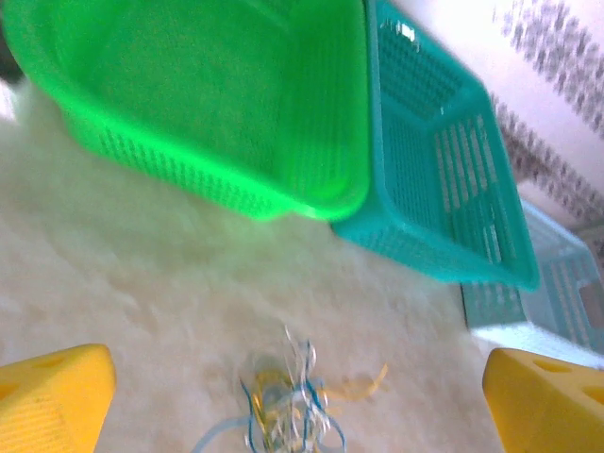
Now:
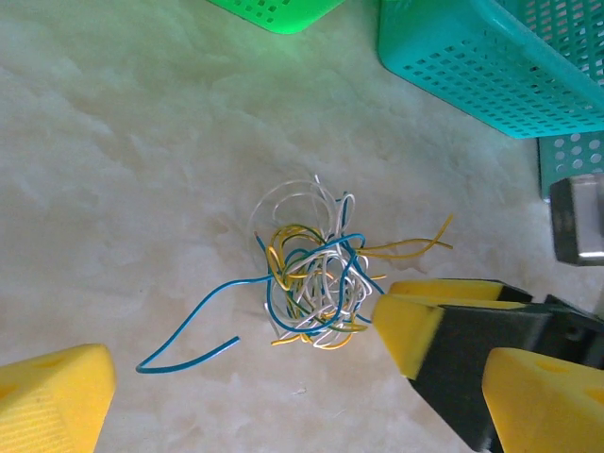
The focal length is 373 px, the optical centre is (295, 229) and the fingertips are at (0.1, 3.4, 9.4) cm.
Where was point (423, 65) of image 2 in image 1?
[364, 237]
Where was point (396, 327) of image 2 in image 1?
out of view
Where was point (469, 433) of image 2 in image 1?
out of view
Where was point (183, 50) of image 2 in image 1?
[190, 238]
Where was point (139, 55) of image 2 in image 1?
[159, 244]
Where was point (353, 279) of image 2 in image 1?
[315, 417]
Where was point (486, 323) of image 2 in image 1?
out of view
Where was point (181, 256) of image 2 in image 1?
[181, 400]
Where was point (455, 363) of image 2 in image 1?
out of view
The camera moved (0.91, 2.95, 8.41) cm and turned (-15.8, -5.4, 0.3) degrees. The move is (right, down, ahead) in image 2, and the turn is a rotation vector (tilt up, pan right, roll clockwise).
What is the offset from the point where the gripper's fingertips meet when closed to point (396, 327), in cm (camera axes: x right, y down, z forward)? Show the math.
Match in image 1: out of view, so can't triangulate
Estimated depth ≈ 16.4 cm
Right of the camera = (x − centre x) × depth ÷ focal length = (396 − 295) × 16.4 ÷ 373 = 4.4 cm
Down from the camera = (y − centre y) × depth ÷ focal length = (327 − 229) × 16.4 ÷ 373 = 4.3 cm
Offset = (right, down, depth) − fingertips = (4.4, 4.3, 16.4) − (0.1, 3.4, 9.4) = (4.3, 0.9, 7.0) cm
Between the fingers? no
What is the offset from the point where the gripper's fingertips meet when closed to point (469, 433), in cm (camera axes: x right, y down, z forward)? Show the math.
Match in image 1: out of view, so can't triangulate
Estimated depth ≈ 14.1 cm
Right of the camera ≈ 6.7 cm
Down from the camera ≈ 7.8 cm
Offset = (right, down, depth) − fingertips = (6.7, 7.8, 14.1) − (0.1, 3.4, 9.4) = (6.6, 4.4, 4.7) cm
Between the fingers? no
